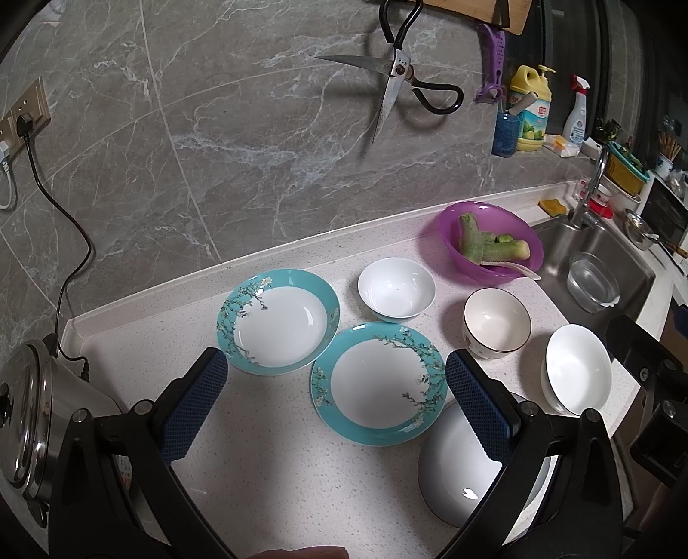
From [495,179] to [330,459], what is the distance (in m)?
0.656

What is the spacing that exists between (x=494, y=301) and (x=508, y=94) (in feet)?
1.740

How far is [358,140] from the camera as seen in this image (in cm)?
35.4

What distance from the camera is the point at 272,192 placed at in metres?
0.366

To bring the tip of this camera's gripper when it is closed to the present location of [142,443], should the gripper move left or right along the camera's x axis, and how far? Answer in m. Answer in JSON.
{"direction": "left", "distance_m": 0.052}

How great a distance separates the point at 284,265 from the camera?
472 mm

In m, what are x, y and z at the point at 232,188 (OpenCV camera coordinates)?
(-0.151, -0.134, 0.336)

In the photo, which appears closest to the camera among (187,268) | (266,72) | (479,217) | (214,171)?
(266,72)

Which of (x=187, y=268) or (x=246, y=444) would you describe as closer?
(x=246, y=444)

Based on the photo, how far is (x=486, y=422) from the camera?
68 mm

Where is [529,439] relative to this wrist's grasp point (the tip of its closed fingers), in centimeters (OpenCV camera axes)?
(5.3, 0.9, -8.2)

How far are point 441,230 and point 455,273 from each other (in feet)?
0.307

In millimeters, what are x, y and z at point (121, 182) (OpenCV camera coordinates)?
(-300, -138, 253)

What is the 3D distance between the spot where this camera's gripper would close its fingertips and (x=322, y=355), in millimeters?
281

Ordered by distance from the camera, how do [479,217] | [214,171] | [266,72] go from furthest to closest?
[479,217]
[214,171]
[266,72]

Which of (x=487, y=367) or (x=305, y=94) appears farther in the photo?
(x=487, y=367)

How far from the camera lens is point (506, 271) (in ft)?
1.440

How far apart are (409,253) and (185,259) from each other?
0.430 metres

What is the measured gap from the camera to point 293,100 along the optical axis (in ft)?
0.925

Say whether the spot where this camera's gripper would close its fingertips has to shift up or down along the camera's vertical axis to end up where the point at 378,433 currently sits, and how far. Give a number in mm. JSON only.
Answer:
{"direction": "down", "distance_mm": 170}

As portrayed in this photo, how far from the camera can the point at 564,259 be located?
73.1 centimetres

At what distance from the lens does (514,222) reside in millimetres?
498

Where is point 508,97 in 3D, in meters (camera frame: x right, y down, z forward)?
(0.426, -0.464, 0.435)

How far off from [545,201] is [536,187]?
87mm

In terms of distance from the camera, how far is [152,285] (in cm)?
38.5

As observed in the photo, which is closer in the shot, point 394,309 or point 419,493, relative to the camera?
point 419,493

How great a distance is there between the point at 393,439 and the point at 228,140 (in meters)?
0.451
